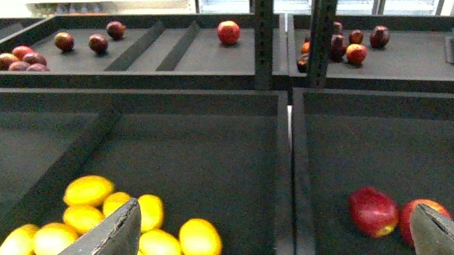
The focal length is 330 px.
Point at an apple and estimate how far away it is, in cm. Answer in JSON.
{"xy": [374, 211], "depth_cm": 54.5}
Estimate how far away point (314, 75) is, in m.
0.844
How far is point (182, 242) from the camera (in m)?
0.532
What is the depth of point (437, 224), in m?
0.088
